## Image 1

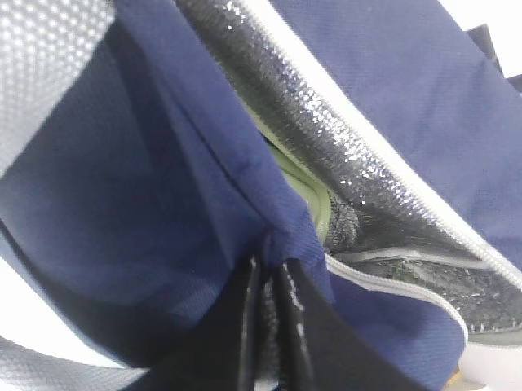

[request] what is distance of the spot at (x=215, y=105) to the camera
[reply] about 10.7 cm
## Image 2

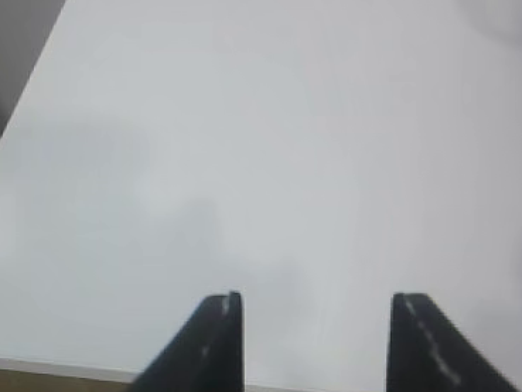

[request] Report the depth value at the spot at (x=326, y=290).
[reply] about 32.9 cm
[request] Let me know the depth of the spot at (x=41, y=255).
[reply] about 35.1 cm
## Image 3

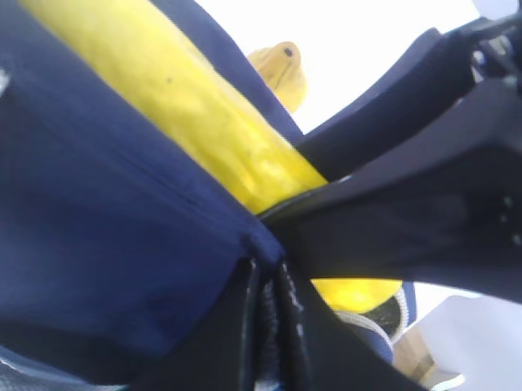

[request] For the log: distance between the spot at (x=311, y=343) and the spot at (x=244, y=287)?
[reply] about 3.1 cm
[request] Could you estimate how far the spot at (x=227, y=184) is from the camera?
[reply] about 11.7 cm
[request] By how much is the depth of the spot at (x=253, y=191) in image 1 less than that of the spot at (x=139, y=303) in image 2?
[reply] 21.8 cm
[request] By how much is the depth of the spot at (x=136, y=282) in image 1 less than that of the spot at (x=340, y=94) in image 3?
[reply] 28.7 cm
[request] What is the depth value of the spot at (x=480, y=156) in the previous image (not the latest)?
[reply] about 36.5 cm
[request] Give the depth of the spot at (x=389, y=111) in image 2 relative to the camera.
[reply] about 38.6 cm
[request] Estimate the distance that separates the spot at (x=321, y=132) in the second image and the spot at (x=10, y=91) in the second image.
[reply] about 86.3 cm
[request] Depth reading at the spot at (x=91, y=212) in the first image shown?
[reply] about 12.8 cm
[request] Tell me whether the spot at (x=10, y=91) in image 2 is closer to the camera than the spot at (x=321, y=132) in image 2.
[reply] nope
